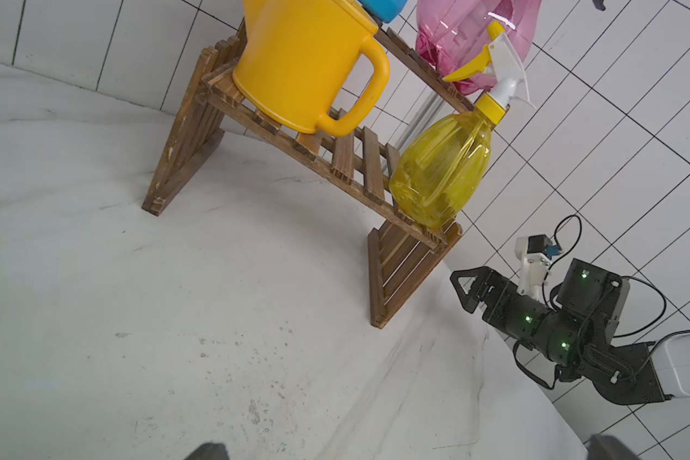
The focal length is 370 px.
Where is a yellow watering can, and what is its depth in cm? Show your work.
Pixel: (311, 29)
Endpoints: (247, 29), (376, 31)
Size in pixels = sqrt((376 - 247)^2 + (31 - 29)^2) = 129 px
Physical size: about 11.6 cm
Depth = focal length * physical size / size in pixels = 370 * 11.6 / 129 = 33.3 cm
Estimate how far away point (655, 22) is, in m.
0.638
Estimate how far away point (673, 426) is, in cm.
60.9
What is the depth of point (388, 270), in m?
0.519
